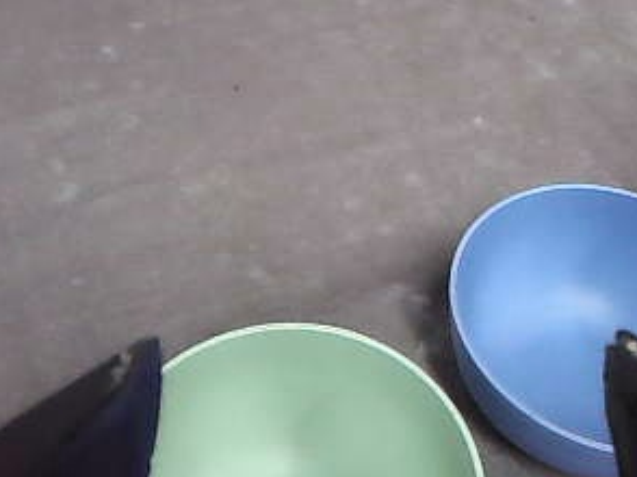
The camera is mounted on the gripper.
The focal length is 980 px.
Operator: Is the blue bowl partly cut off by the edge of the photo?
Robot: Yes, on the right side
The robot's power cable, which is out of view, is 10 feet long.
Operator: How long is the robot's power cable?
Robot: 10 feet
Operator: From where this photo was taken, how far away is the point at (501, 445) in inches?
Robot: 18.7 inches
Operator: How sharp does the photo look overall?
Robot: Slightly soft and grainy
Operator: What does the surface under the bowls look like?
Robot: It is a dull brownish-grey with faint, pale blotches.
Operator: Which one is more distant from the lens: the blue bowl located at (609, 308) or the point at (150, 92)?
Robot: The point at (150, 92)
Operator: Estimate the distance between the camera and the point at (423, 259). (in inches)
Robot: 21.5 inches
